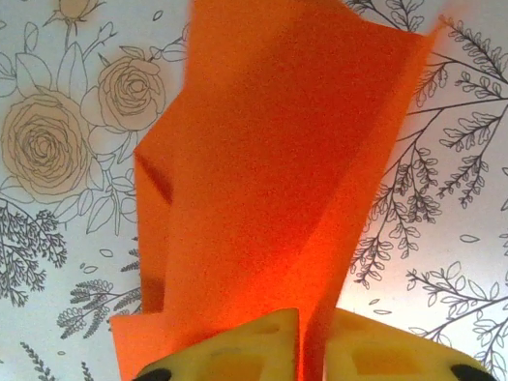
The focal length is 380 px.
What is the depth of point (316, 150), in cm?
12.2
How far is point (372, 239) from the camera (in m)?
0.13
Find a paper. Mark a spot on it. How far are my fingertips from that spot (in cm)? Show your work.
Where the fingertips would meet: pixel (310, 327), depth: about 9.3 cm
Paper: pixel (258, 169), depth: about 12.3 cm
Forward = object depth - fingertip depth = 12.3 - 9.3 = 3.0 cm
Right of the fingertips: about -1.6 cm
Down from the fingertips: about -4.0 cm
Total distance = sqrt(forward^2 + right^2 + down^2) = sqrt(3.0^2 + (-1.6)^2 + (-4.0)^2) = 5.2 cm
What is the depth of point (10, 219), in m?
0.15
